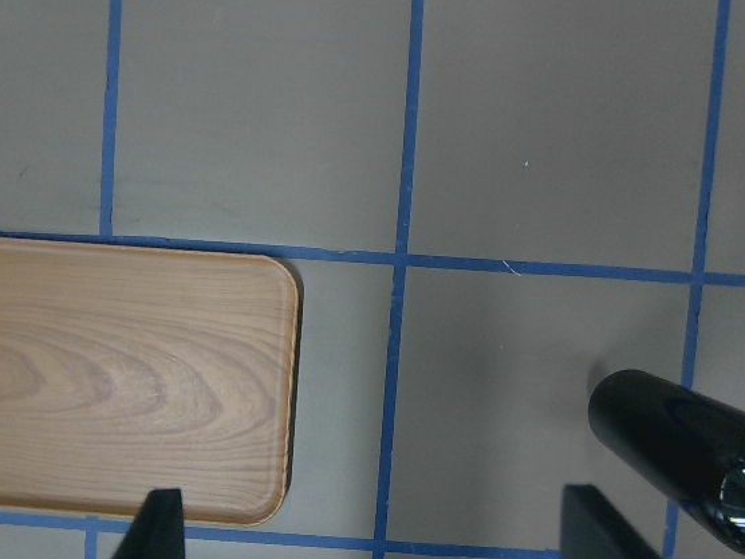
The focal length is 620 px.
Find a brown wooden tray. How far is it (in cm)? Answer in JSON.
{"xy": [91, 374], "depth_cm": 51.7}
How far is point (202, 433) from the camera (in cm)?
51.8
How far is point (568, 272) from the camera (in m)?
0.509
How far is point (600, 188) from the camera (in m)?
0.506
